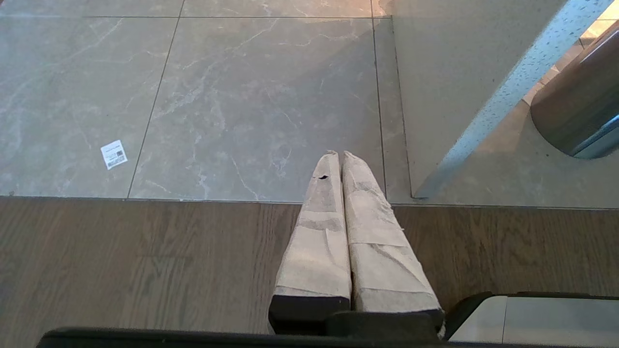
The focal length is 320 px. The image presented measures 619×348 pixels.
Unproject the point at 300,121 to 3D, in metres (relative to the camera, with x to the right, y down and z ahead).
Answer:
(-0.021, -0.157, 0.831)

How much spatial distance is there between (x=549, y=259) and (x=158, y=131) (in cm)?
97.9

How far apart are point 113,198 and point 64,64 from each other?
0.498 metres

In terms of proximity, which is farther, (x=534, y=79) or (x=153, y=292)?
(x=153, y=292)

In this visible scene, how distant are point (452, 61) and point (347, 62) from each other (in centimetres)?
43.8

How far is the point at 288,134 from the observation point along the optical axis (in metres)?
0.814

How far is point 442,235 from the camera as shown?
2.310 feet

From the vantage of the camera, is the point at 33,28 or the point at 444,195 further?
the point at 33,28

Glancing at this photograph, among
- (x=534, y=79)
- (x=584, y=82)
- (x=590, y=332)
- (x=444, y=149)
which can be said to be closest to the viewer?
(x=534, y=79)

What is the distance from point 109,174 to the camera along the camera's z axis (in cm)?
77.3

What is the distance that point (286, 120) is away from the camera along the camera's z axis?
2.732 ft

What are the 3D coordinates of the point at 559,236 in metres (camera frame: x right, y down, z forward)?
(0.565, 0.126, 0.698)

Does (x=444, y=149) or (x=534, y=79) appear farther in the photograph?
(x=444, y=149)

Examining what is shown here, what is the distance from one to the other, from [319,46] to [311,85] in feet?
0.494

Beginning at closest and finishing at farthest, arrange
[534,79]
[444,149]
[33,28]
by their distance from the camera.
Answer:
1. [534,79]
2. [444,149]
3. [33,28]

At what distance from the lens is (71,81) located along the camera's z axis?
895 millimetres

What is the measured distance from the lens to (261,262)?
685 mm

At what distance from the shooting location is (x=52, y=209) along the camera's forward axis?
2.430ft

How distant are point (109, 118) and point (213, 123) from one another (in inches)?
11.18

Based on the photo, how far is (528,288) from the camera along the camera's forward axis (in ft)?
2.160

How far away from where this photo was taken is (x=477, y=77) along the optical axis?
435 millimetres

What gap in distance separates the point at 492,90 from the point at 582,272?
1.794 ft

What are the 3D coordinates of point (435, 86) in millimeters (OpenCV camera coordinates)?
(243, -180, 596)
